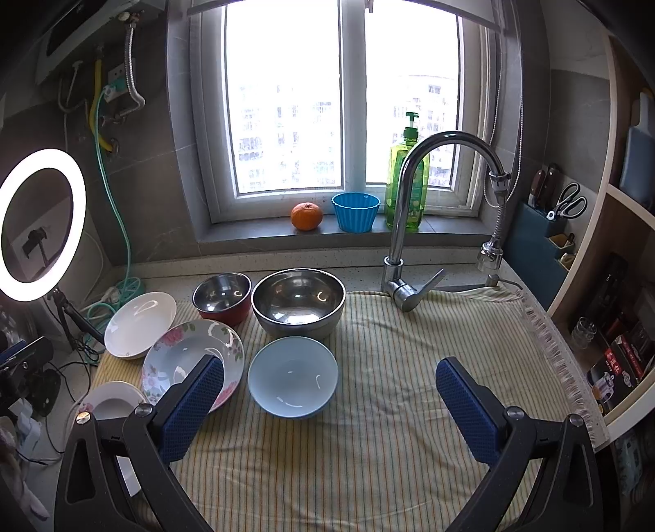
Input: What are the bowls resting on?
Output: They are on a striped cloth spread below a window.
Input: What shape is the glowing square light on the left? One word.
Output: Round
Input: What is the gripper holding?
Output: Nothing, it's open and empty.
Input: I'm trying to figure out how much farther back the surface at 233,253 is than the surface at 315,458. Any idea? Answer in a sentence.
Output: The additional distance from the camera to the surface at 233,253, beyond the surface at 315,458, is 333mm.
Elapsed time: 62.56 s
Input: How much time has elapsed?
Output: The elapsed time is 62.56 s.
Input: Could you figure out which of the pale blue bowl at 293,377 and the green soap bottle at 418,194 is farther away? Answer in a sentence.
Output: Checking the pale blue bowl at 293,377 against the green soap bottle at 418,194, the farther from the camera turns out to be the green soap bottle.
